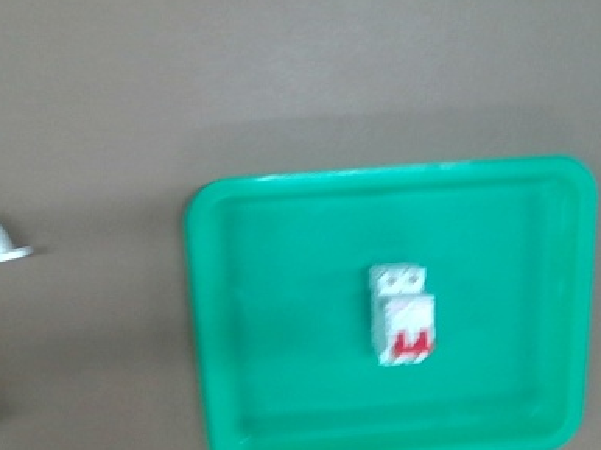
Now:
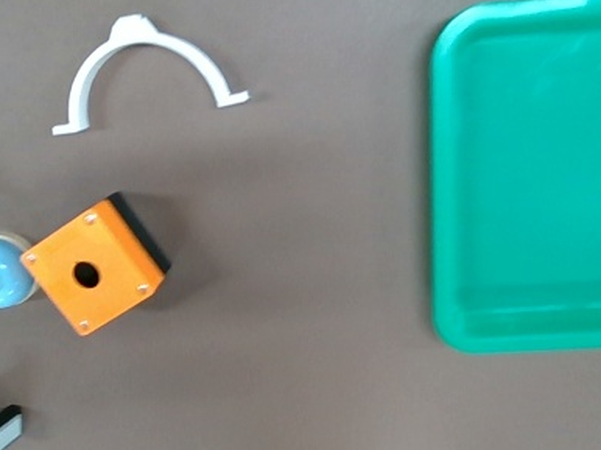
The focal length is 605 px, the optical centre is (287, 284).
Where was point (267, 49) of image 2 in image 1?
[42, 208]
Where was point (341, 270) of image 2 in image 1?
[128, 404]
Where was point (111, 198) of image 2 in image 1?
out of view
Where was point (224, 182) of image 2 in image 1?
[10, 327]
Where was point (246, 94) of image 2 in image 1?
[26, 249]
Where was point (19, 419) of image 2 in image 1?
out of view
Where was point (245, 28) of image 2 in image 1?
[21, 191]
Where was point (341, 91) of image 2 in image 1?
[115, 245]
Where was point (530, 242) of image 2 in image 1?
[299, 374]
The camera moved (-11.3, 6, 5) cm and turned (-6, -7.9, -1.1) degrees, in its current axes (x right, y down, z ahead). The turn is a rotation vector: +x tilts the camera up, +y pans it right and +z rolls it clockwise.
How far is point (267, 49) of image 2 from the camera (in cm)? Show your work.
Same point in image 1: (42, 208)
Lens distortion: small
With the camera's turn undone = (42, 208) rotated by (6, 7.9, 1.1) degrees = (133, 144)
Parallax in x = 133 - 267 = -134 px
Pixels from centre = 133 - 287 = -154 px
Depth = (focal length · move right - pixels from centre · move ahead) / parallax = (605 · (-11.3) - (-154) · 5) / (-134) = (-6836.5 - (-770)) / (-134) = -6066.5 / (-134) = 45.3 cm
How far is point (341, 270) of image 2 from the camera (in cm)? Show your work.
Same point in image 1: (128, 404)
Lens distortion: small
With the camera's turn undone = (128, 404) rotated by (6, 7.9, 1.1) degrees = (215, 335)
Parallax in x = 215 - 341 = -126 px
Pixels from centre = 215 - 287 = -72 px
Depth = (focal length · move right - pixels from centre · move ahead) / parallax = (605 · (-11.3) - (-72) · 5) / (-126) = (-6836.5 - (-360)) / (-126) = -6476.5 / (-126) = 51.4 cm
